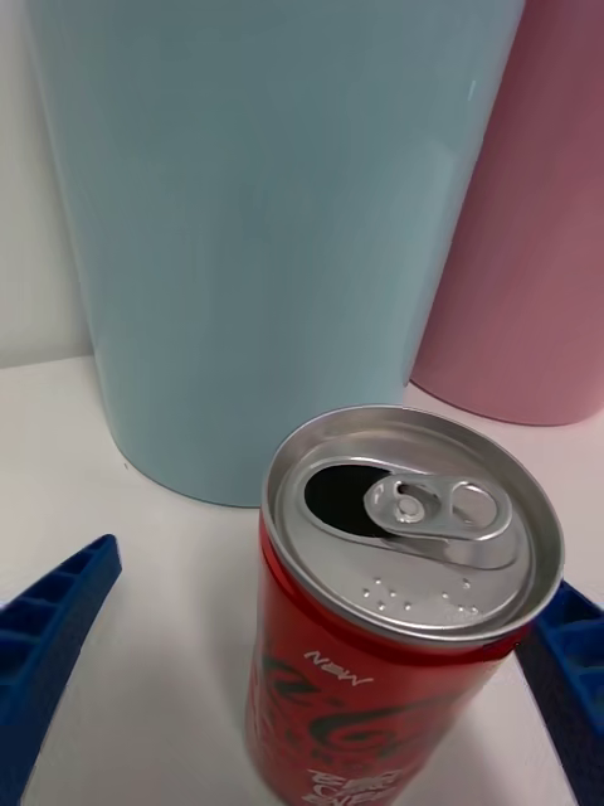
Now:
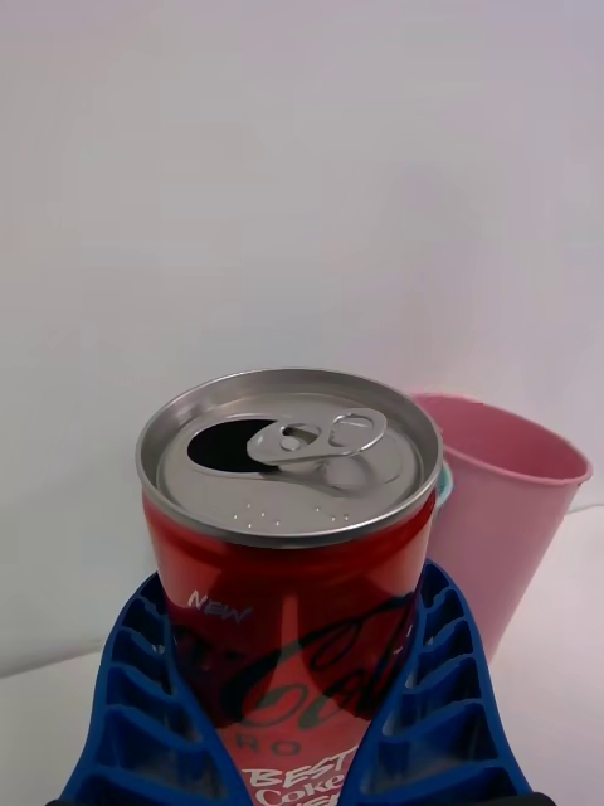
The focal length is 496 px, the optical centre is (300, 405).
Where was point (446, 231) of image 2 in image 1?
out of view
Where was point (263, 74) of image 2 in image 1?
out of view
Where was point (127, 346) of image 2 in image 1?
out of view
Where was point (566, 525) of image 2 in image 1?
out of view
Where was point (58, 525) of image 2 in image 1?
out of view
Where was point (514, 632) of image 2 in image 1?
out of view
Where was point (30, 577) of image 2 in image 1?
out of view
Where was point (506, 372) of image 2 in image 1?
out of view
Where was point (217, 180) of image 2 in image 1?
out of view
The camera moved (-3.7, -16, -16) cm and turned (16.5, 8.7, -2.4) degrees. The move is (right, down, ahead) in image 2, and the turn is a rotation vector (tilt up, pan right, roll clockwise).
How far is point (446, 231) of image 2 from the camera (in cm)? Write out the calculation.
Match in image 1: out of view, so can't triangulate
Depth ≈ 42.4 cm
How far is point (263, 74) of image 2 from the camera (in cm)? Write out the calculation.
Match in image 1: out of view, so can't triangulate
Depth ≈ 29.9 cm
